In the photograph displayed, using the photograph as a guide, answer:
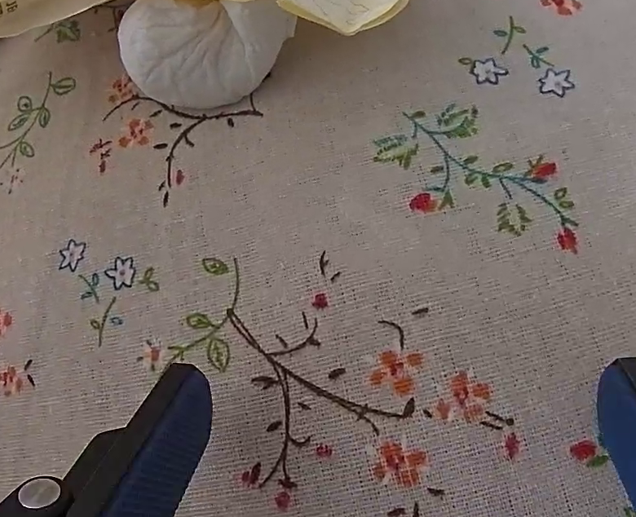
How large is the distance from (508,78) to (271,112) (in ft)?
0.217

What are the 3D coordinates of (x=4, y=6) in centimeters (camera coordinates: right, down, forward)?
(-9.9, -7.2, 14.6)

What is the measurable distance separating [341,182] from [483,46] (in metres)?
0.057

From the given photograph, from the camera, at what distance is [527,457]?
0.114 meters

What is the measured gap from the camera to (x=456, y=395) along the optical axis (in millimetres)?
122

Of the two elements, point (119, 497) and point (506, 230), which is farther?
point (506, 230)

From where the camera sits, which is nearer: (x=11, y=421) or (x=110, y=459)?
(x=110, y=459)

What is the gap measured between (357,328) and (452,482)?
0.134ft

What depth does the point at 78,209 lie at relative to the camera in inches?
6.31

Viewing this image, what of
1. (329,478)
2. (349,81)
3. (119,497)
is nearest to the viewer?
(119,497)

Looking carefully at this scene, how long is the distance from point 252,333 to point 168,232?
0.037 metres

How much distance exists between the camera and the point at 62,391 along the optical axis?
0.469 ft

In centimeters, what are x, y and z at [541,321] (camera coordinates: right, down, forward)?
(5.0, 1.5, 12.3)

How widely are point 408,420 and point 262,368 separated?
3.6cm

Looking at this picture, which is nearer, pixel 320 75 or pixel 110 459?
pixel 110 459

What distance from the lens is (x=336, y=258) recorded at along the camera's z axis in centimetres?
14.0

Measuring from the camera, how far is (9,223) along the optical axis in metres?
0.165

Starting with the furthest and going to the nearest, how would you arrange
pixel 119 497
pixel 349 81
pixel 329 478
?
1. pixel 349 81
2. pixel 329 478
3. pixel 119 497

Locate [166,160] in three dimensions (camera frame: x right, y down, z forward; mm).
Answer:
(-43, -27, 160)

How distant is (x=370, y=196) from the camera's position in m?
0.144

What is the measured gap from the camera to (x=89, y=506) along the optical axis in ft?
0.230

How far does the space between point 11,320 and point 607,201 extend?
0.166m

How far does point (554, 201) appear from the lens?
0.131 m
